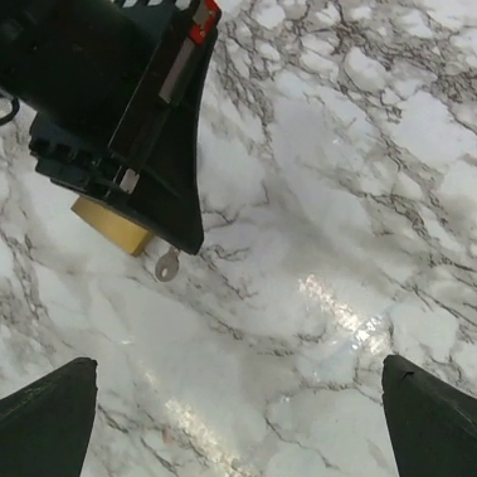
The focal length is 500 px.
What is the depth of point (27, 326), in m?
0.37
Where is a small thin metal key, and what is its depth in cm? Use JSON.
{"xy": [166, 269], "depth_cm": 35.3}
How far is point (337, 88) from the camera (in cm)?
35.1
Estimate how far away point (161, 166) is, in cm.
24.7
